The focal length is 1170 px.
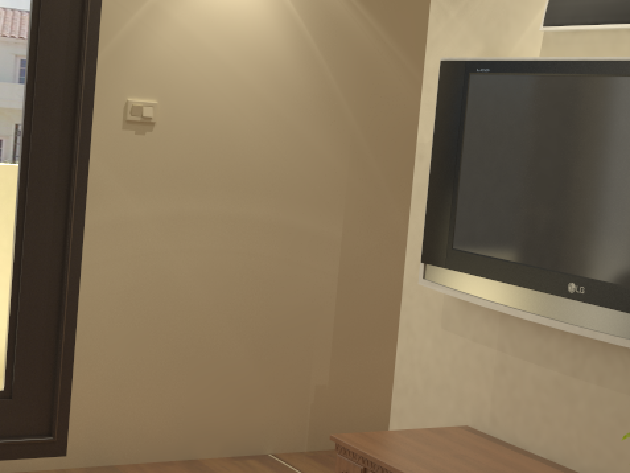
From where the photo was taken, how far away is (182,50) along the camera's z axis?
4.62 metres

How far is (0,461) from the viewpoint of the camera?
4.44 meters

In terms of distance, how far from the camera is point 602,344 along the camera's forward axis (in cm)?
342

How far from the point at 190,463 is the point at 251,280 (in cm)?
79

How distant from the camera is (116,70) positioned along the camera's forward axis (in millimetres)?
4480

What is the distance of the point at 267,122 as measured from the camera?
16.0ft

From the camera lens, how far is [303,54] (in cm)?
492

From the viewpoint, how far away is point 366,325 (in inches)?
208

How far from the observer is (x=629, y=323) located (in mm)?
3211

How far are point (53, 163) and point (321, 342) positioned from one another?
1.47 m

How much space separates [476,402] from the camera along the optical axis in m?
3.88

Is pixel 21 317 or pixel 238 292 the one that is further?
pixel 238 292

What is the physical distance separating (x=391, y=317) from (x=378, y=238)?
0.38m

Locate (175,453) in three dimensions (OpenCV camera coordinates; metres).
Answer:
(-0.58, 0.90, 4.84)

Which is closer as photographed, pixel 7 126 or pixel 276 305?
pixel 7 126

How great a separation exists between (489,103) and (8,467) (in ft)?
7.50

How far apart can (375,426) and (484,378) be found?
1608mm

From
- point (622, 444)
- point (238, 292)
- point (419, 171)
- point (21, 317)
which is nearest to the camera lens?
point (622, 444)

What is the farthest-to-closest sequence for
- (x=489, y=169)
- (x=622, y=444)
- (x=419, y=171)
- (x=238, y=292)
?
1. (x=238, y=292)
2. (x=419, y=171)
3. (x=489, y=169)
4. (x=622, y=444)

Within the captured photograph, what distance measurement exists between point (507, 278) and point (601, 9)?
0.83 m

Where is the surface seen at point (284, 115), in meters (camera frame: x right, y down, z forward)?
(-0.13, -0.51, 4.91)

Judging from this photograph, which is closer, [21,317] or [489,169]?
[489,169]

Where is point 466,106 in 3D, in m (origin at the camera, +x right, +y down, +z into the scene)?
(0.48, -0.42, 3.77)
